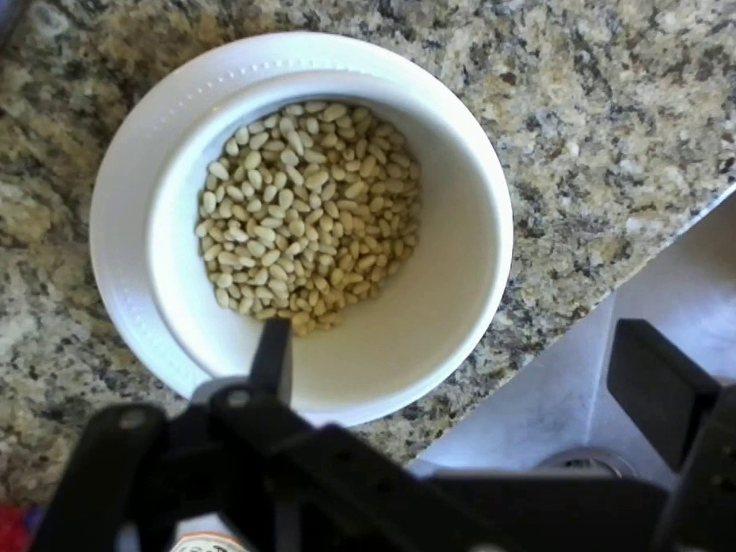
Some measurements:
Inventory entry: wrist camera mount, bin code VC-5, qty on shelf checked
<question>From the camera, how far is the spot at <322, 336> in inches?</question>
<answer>10.4 in</answer>
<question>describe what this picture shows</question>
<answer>A black gripper hovers over a white bowl holding small pale seeds that look like pine nuts, on a speckled granite counter beside a grey sink-like surface.</answer>
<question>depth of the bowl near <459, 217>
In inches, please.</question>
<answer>9.4 in</answer>
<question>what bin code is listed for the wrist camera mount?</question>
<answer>VC-5</answer>
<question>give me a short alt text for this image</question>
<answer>Top-down view of a robot gripper above a white bowl of small pale seeds on a granite counter.</answer>
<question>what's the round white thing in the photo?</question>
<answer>It's a white bowl with a wide rim.</answer>
